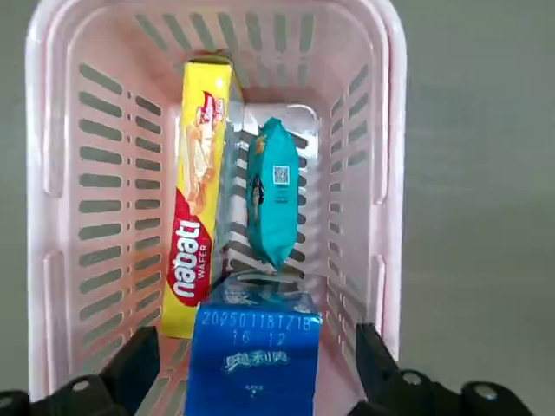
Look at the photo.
depth to the point at x=494, y=319	324 mm
depth to the point at x=541, y=152	317 mm
depth to the point at x=68, y=358	193 mm
